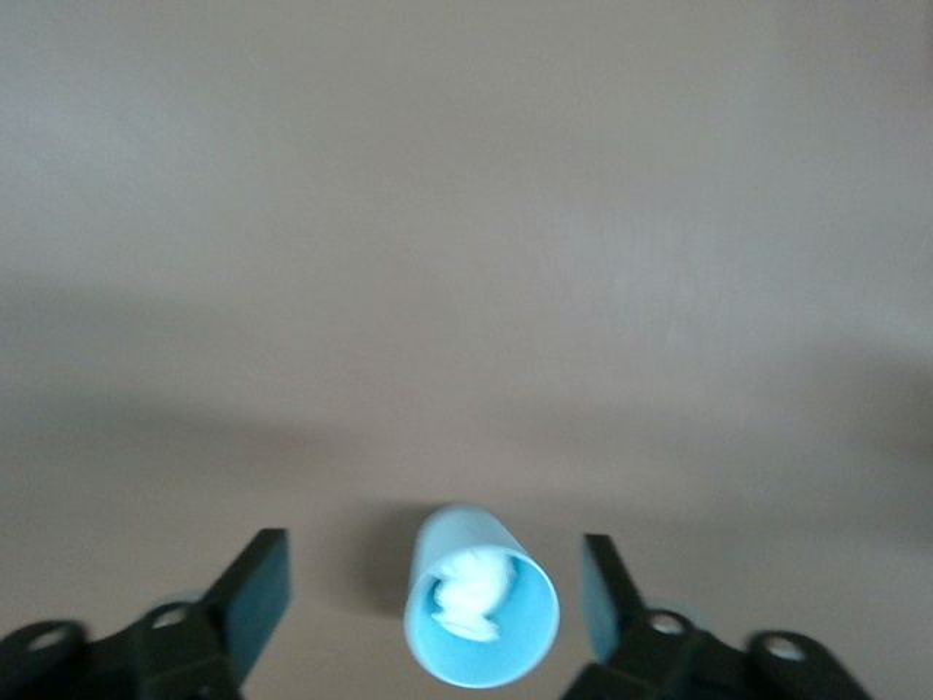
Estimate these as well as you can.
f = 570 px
in gripper frame, up/down to the light-blue cup at (x=526, y=619)?
Answer:
0.091 m down
How far does the hand have to reach forward to get level with the light-blue cup at (x=526, y=619)?
Answer:
~0.131 m
What direction, left or right, puts the gripper in line with the light-blue cup at (x=526, y=619)?
Answer:
right
